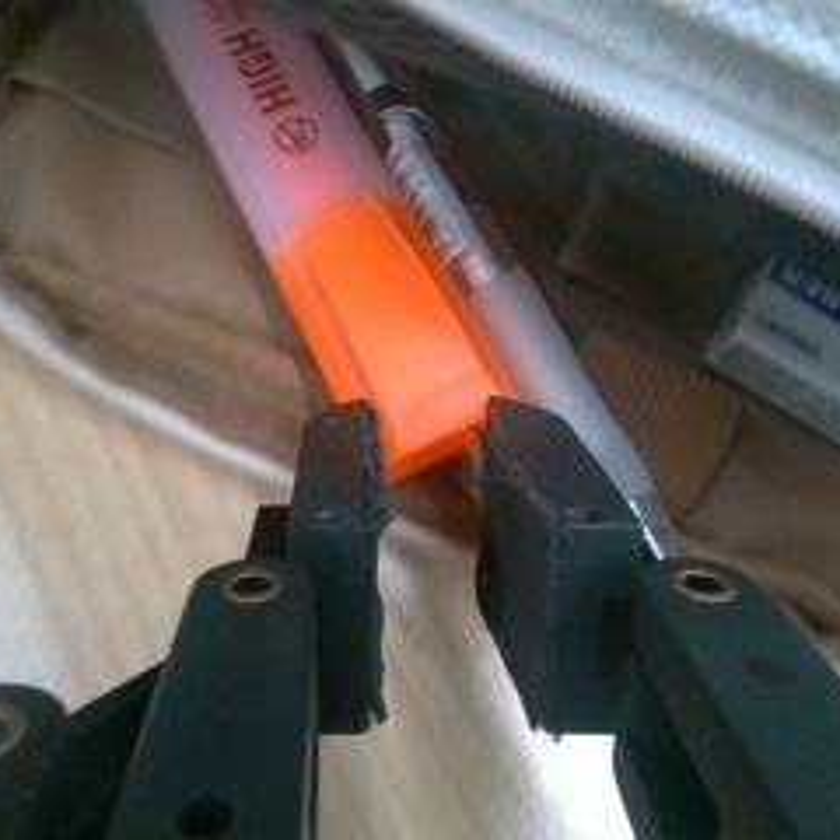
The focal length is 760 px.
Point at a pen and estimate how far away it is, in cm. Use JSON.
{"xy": [516, 323], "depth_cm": 10.5}
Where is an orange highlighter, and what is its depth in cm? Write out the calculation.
Pixel: (344, 246)
Endpoints: (261, 247), (389, 175)
Size in the image = √((389 - 261)² + (247 - 175)²) = 147 px
Physical size ≈ 2.2 cm
Depth = focal length × physical size / size in the image = 760 × 2.2 / 147 = 11.4 cm
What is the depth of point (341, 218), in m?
0.109
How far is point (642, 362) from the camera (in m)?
0.124
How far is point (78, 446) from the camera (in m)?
0.128
